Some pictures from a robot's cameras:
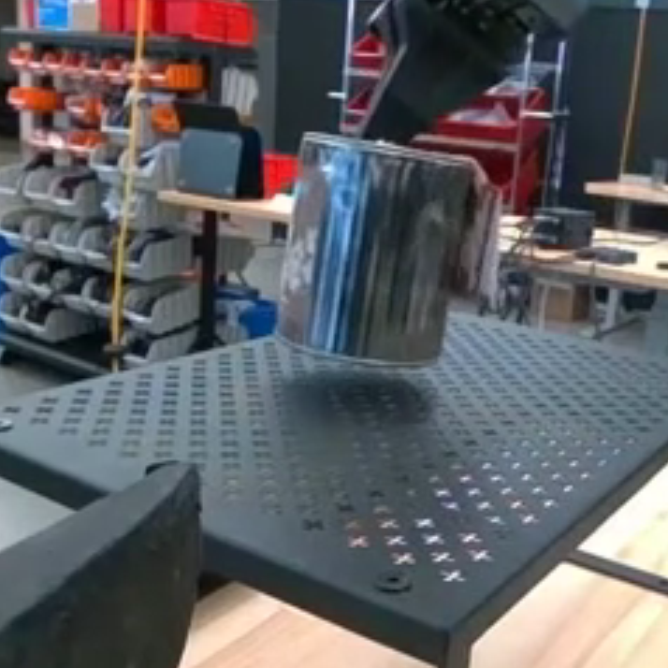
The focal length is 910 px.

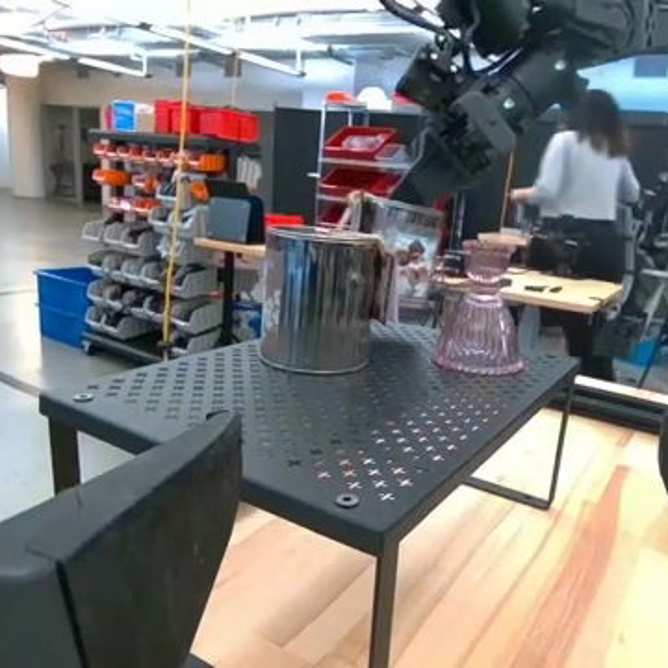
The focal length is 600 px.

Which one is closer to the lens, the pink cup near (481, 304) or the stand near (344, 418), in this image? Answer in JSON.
{"answer": "stand"}
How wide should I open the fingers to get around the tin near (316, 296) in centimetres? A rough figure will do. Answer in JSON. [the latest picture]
{"answer_cm": 7}
